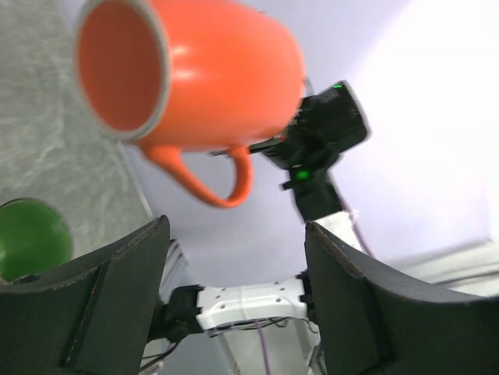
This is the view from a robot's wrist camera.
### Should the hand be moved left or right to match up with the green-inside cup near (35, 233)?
left

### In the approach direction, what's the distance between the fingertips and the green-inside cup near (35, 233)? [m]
about 0.105 m

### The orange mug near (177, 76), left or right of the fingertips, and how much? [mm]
20 mm to the left

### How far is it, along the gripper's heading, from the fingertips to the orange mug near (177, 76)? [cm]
about 2.0 cm

